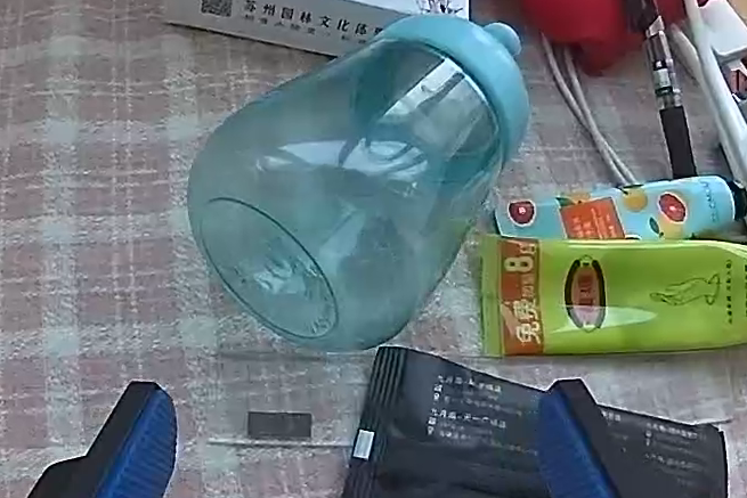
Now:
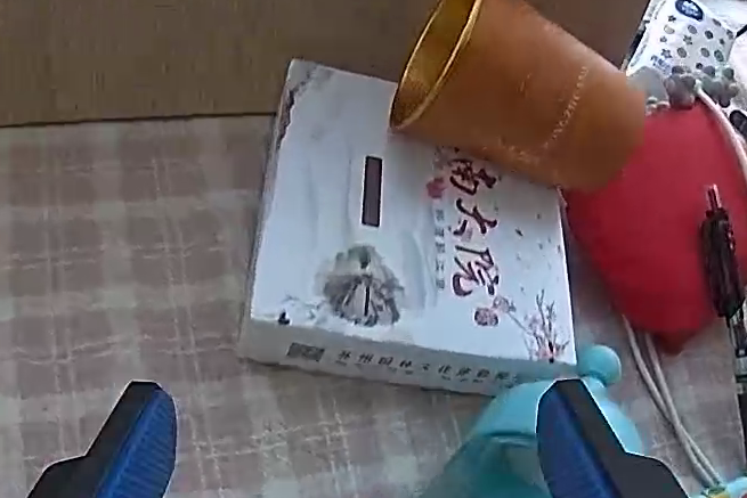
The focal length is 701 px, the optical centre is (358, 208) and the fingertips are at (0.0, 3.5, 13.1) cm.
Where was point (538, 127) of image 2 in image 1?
out of view
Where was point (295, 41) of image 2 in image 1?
out of view
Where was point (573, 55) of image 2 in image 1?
out of view
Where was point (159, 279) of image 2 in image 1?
out of view
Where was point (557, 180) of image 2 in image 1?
out of view
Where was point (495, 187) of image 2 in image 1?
out of view
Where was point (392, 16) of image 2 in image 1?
out of view
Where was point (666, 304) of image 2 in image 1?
[578, 16]
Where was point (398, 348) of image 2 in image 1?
out of view
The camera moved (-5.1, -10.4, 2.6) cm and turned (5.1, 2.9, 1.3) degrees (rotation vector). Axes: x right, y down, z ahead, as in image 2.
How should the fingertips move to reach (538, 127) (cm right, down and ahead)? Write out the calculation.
Same point in image 1: out of view, so can't triangulate
Depth by eye ≈ 24.3 cm
Right of the camera ≈ 6.4 cm
Down from the camera ≈ -2.9 cm
From the fingertips = (right, down, depth) - fingertips = (6.4, -2.9, 24.3) - (0.0, 3.5, 13.1) = (6.4, -6.4, 11.2) cm
Between the fingers? no
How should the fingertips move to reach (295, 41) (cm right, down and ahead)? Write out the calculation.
Same point in image 1: out of view, so can't triangulate
Depth by eye ≈ 28.9 cm
Right of the camera = (x - centre x) · depth / focal length = (295 - 358) · 28.9 / 701 = -2.6 cm
Down from the camera = (y - centre y) · depth / focal length = (41 - 208) · 28.9 / 701 = -6.9 cm
From the fingertips = (right, down, depth) - fingertips = (-2.6, -6.9, 28.9) - (0.0, 3.5, 13.1) = (-2.6, -10.4, 15.8) cm
Between the fingers? no
